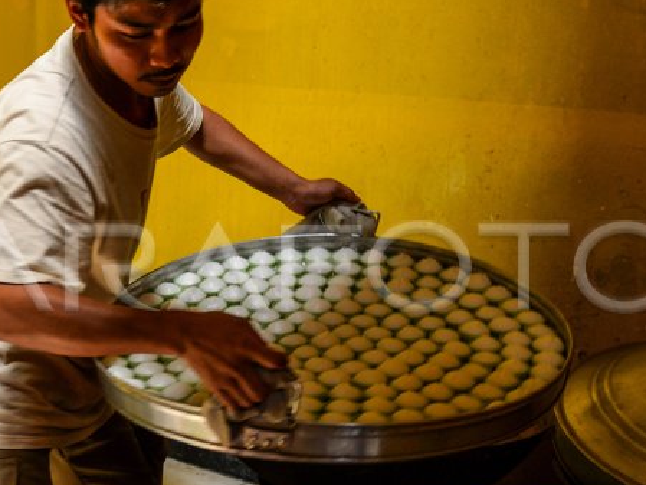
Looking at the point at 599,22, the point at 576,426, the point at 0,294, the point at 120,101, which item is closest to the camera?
the point at 0,294

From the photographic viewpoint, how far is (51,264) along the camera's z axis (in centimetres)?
164

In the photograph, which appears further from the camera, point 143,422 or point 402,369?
point 402,369

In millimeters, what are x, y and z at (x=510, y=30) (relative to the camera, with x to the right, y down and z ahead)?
(467, -539, 3066)

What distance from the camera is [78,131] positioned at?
1.74m

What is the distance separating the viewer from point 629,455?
2152 millimetres

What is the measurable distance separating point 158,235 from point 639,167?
1.59 m

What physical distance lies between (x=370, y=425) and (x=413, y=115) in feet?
5.64

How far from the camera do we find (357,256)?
94.3 inches

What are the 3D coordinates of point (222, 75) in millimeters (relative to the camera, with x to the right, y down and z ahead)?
(-312, -513, 3562)

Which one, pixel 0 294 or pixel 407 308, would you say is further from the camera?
pixel 407 308

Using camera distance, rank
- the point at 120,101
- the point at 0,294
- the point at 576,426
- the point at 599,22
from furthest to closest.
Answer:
the point at 599,22 > the point at 576,426 > the point at 120,101 > the point at 0,294

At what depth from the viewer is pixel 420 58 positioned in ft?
10.6

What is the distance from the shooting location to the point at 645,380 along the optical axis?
7.62 ft

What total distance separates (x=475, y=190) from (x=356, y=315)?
105 centimetres

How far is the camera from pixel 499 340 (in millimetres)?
2148

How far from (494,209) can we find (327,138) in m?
0.55

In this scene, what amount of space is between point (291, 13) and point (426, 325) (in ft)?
4.87

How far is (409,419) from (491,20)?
1.57m

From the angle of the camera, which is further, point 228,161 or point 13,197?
point 228,161

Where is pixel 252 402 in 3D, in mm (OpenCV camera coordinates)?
(-99, 221, 1599)

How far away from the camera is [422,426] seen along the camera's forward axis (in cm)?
169

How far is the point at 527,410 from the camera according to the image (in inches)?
72.4
